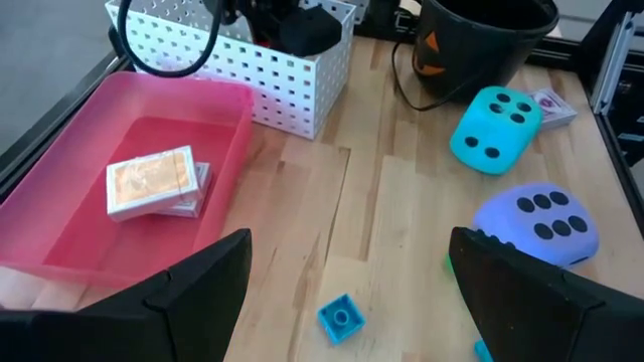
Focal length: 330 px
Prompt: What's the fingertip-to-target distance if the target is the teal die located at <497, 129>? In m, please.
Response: I'd put it at 0.339 metres.

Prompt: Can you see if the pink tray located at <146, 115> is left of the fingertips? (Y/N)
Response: Y

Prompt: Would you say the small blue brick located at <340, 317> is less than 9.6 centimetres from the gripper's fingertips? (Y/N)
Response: N

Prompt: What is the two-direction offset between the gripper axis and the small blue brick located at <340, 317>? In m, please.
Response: It's 0.004 metres right and 0.164 metres down.

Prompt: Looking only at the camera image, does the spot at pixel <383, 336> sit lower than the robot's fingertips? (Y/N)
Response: Y.

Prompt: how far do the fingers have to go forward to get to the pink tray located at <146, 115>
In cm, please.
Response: 36.2 centimetres forward.

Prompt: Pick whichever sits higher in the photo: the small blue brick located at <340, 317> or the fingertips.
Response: The fingertips are higher in the photo.

